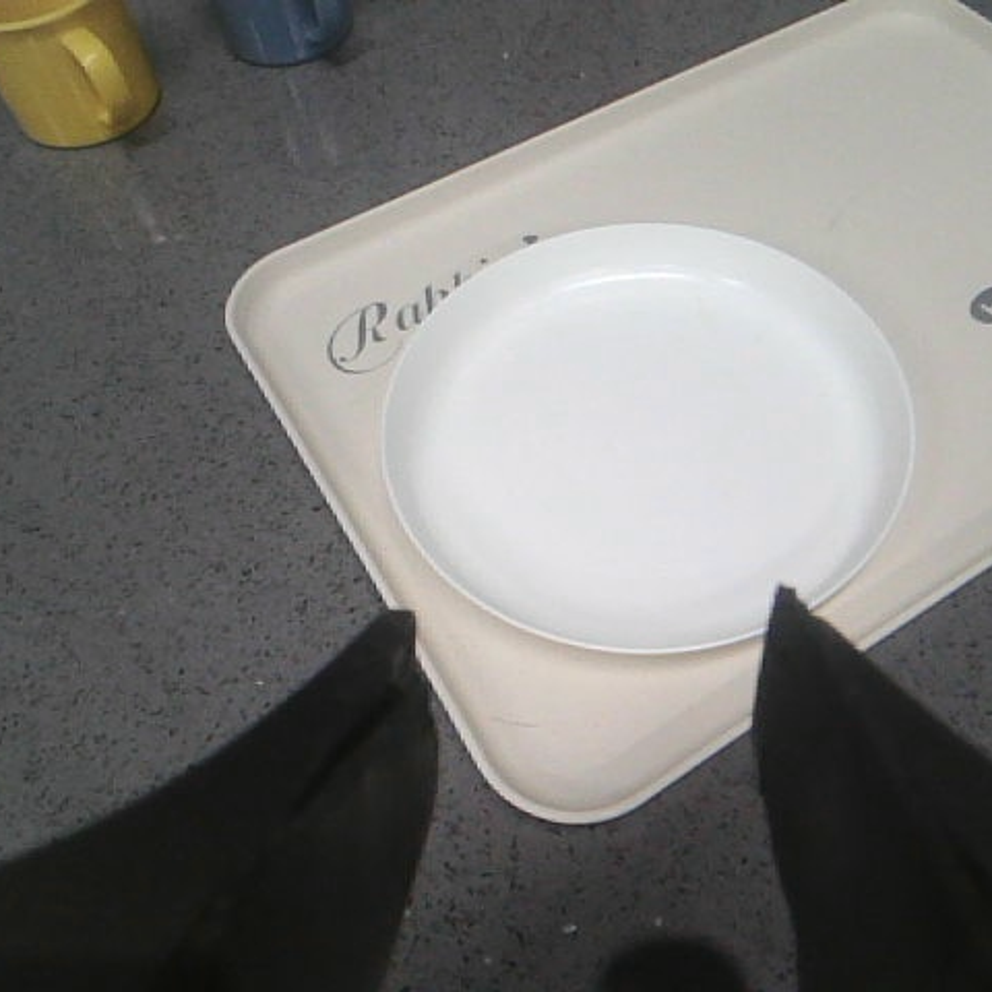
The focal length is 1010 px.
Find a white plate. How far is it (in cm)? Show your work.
Pixel: (649, 424)
Opposite edges: (383, 438), (912, 438)
Apparent span = 912 - 383 = 529 px
True span ≈ 18.2 cm
Depth = focal length * true span / apparent span = 1010 * 18.2 / 529 = 34.7 cm
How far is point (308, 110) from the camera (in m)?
0.494
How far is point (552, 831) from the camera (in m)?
0.291
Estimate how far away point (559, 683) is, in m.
0.315
